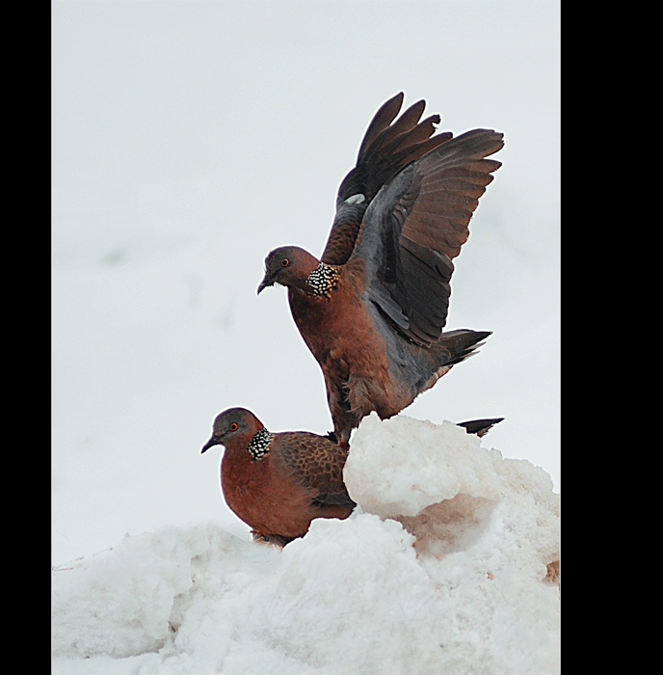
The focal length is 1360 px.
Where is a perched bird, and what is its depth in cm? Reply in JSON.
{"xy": [388, 266], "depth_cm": 125.0}
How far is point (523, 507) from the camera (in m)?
1.066
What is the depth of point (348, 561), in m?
1.021
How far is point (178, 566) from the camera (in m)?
1.071
